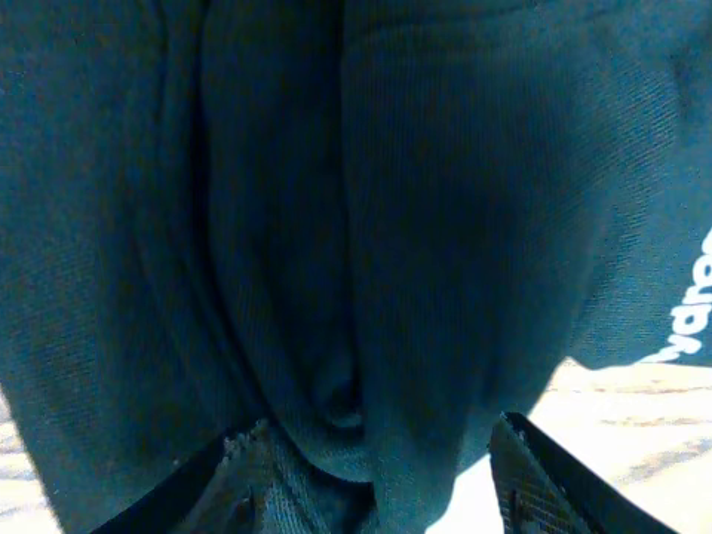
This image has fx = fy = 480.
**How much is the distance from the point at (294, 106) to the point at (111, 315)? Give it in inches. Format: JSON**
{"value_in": 2.5}

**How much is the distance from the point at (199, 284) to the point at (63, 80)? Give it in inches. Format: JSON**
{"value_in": 2.1}

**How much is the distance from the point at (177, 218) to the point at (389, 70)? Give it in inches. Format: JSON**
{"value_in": 2.2}

